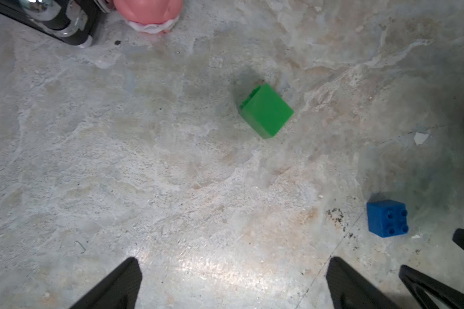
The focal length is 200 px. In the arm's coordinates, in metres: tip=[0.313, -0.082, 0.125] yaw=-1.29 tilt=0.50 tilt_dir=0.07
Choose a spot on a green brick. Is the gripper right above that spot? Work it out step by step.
Green brick: pixel (265, 112)
Going straight down, the gripper lands at: (221, 203)
Gap right in the image ≈ 0.040 m
Gap up in the image ≈ 0.085 m
Image right, in the arm's axes = (cos(yaw), sin(yaw)) = (cos(-1.29), sin(-1.29)) = (0.277, -0.961)
Image up, in the arm's axes = (-sin(yaw), cos(yaw)) = (0.961, 0.277)
Move = gap right × image right + gap up × image up = 0.040 × (0.277, -0.961) + 0.085 × (0.961, 0.277) = (0.093, -0.015) m
Goal = tip + move = (0.313, -0.082) + (0.093, -0.015) = (0.406, -0.097) m
Length of the move = √(0.093² + (-0.015)²) = 0.094 m
Lined up (within 0.02 m)? 0.094 ≥ 0.02, so no
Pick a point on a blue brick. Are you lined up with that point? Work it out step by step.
Blue brick: pixel (387, 213)
Going straight down, the gripper lands at: (221, 203)
Gap right in the image ≈ 0.178 m
Gap up in the image ≈ -0.012 m
Image right, in the arm's axes = (cos(yaw), sin(yaw)) = (cos(-1.29), sin(-1.29)) = (0.277, -0.961)
Image up, in the arm's axes = (-sin(yaw), cos(yaw)) = (0.961, 0.277)
Move = gap right × image right + gap up × image up = 0.178 × (0.277, -0.961) + (-0.012) × (0.961, 0.277) = (0.038, -0.174) m
Goal = tip + move = (0.313, -0.082) + (0.038, -0.174) = (0.351, -0.256) m
Length of the move = √(0.038² + (-0.174)²) = 0.178 m
Lined up (within 0.02 m)? 0.178 ≥ 0.02, so no
